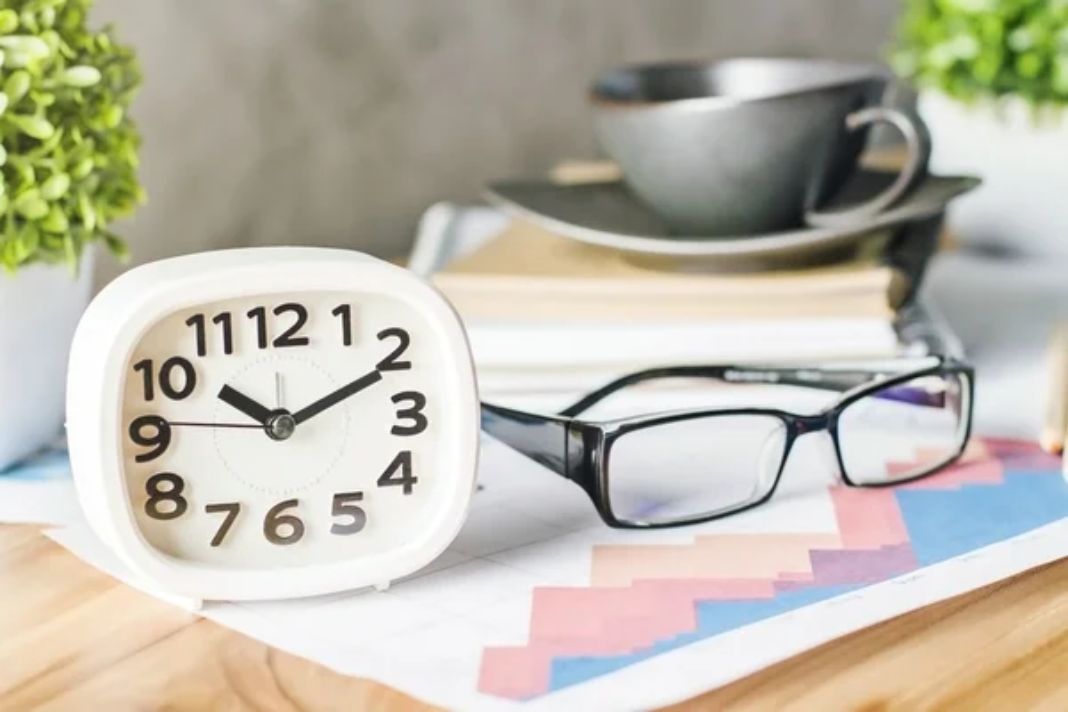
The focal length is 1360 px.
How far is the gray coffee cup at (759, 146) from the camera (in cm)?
76.6
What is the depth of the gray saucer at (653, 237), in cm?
80.0
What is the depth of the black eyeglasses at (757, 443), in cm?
62.7
